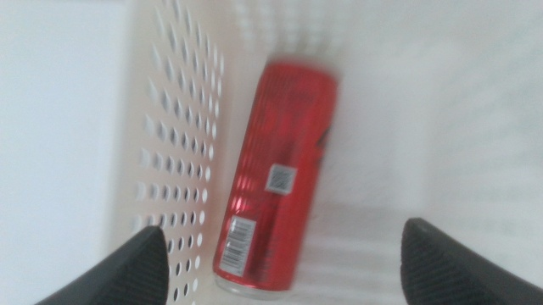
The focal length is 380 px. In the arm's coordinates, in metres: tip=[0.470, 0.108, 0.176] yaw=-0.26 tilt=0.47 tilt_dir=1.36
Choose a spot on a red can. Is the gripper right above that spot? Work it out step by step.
Red can: pixel (272, 191)
Where the gripper would land: (285, 224)
Gap right in the image ≈ -0.007 m
Gap up in the image ≈ 0.019 m
Image right, in the arm's axes = (cos(yaw), sin(yaw)) = (cos(-0.26), sin(-0.26)) = (0.966, -0.257)
Image up, in the arm's axes = (-sin(yaw), cos(yaw)) = (0.257, 0.966)
Move = gap right × image right + gap up × image up = -0.007 × (0.966, -0.257) + 0.019 × (0.257, 0.966) = (-0.002, 0.020) m
Goal = tip + move = (0.470, 0.108) + (-0.002, 0.020) = (0.468, 0.128) m
Length of the move = √((-0.002)² + 0.020²) = 0.02010 m
Lined up (within 0.02 m)? 0.02010 ≥ 0.02, so no
